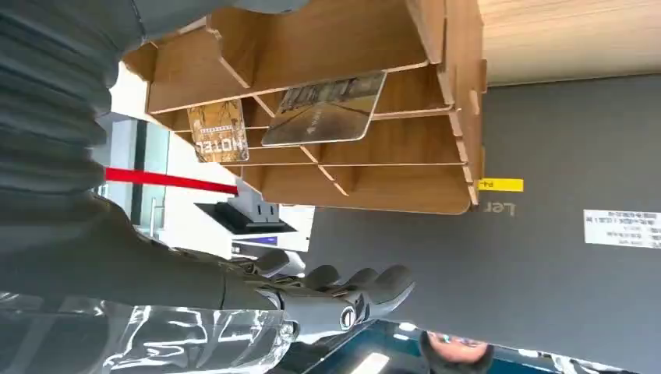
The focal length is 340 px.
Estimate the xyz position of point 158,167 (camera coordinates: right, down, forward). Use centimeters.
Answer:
(-174.1, -23.1, 337.4)

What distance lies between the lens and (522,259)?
0.300 metres

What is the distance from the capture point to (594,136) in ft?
1.000

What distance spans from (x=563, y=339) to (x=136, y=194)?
3914 millimetres

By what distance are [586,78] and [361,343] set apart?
4.191 m

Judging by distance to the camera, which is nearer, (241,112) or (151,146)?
(241,112)

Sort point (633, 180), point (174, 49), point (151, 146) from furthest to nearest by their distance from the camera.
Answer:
point (151, 146) > point (633, 180) > point (174, 49)

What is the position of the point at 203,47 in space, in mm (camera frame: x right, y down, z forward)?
(-82, -92, 216)

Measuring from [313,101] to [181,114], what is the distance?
14.5 cm

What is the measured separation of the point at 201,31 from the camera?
0.720ft

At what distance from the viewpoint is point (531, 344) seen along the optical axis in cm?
28.0

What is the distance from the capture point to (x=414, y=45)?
0.142m

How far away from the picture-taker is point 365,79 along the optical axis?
0.499 feet

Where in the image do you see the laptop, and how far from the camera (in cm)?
[499, 209], 32.0 cm

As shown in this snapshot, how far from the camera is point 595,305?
0.271 m

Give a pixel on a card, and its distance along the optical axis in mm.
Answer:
(220, 130), 233 mm

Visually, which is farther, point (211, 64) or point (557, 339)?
point (557, 339)

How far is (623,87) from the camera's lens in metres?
0.307

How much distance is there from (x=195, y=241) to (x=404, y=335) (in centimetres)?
287.9
